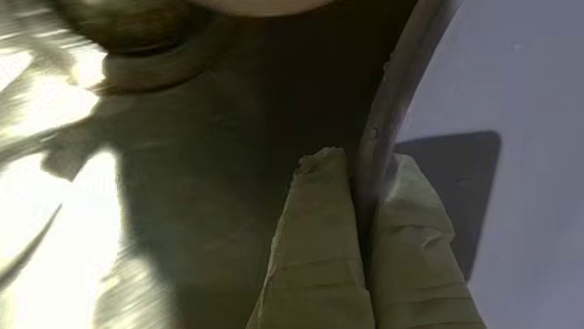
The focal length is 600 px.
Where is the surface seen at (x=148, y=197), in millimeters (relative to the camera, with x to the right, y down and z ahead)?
(-70, 16, 292)

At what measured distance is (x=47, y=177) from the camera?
28.1 centimetres

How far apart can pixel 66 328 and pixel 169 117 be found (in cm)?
11.4

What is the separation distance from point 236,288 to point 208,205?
4.5 cm

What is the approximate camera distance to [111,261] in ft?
0.951

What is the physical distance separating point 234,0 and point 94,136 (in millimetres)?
92

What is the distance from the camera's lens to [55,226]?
0.927ft

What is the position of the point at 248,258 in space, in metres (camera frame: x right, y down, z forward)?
(-0.022, 0.049, 0.305)

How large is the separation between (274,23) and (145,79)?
0.069 meters

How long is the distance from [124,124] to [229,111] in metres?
0.051

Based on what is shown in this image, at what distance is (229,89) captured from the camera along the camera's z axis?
300mm

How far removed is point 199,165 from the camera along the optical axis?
29.8 centimetres

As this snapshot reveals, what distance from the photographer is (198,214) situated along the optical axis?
29.8 cm

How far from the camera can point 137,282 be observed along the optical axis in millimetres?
293

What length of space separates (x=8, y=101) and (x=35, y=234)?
6.2 cm

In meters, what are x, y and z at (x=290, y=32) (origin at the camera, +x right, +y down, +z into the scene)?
(-0.001, -0.065, 0.306)

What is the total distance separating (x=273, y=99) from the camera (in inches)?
12.02

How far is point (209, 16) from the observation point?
29.4cm
